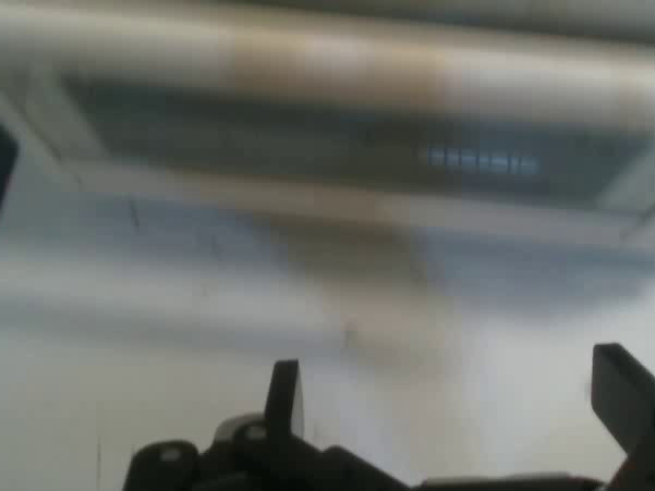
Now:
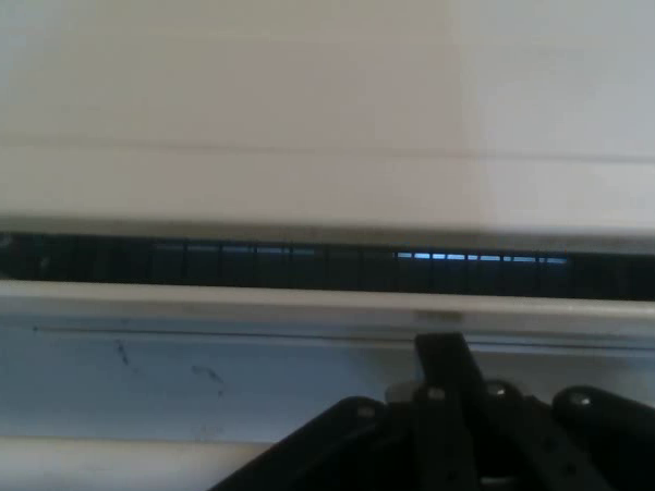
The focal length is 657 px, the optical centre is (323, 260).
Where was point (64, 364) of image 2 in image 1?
[81, 225]
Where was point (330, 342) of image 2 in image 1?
[319, 226]
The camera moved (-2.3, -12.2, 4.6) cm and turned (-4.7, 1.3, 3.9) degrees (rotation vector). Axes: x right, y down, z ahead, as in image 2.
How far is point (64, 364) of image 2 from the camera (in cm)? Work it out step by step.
Match in image 1: (81, 225)
Lens distortion: small
Without the rotation = (81, 225) rotated by (4.7, -1.3, -3.9) degrees = (59, 187)
Shift in y = 187 − 364 = -177 px
Pixels from centre = 187 − 260 = -73 px
Depth = (focal length × move down − pixels from centre × move ahead) ÷ shift = (657 × (-12.2) − (-73) × 4.6) ÷ (-177) = (-8015.4 − (-335.8)) ÷ (-177) = -7679.6 ÷ (-177) = 43.4 cm
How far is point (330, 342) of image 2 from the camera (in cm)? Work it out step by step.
Match in image 1: (319, 226)
Lens distortion: small
Without the rotation = (319, 226) rotated by (4.7, -1.3, -3.9) degrees = (300, 172)
Shift in y = 172 − 342 = -170 px
Pixels from centre = 172 − 260 = -88 px
Depth = (focal length × move down − pixels from centre × move ahead) ÷ shift = (657 × (-12.2) − (-88) × 4.6) ÷ (-170) = (-8015.4 − (-404.8)) ÷ (-170) = -7610.6 ÷ (-170) = 44.8 cm
